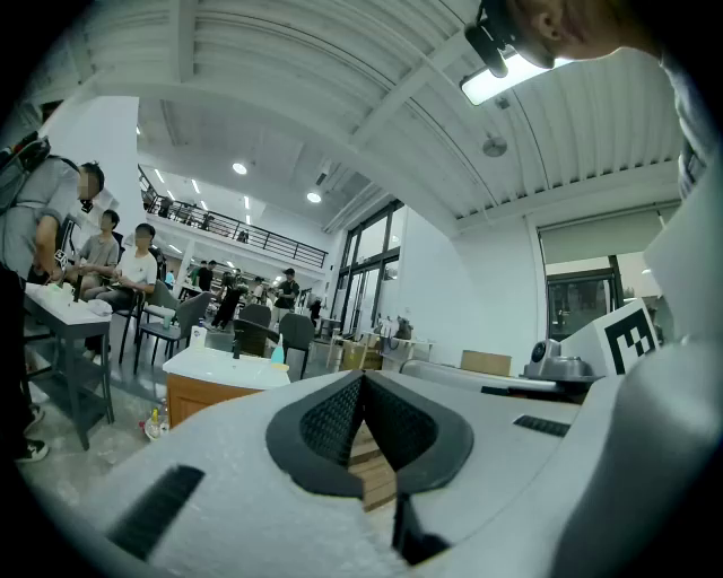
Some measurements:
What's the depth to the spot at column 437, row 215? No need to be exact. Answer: 2.10 m.
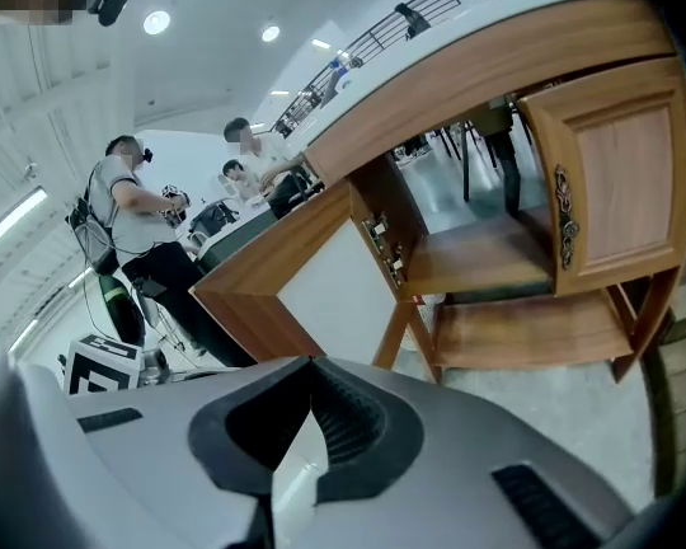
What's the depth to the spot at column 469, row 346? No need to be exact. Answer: 0.51 m.
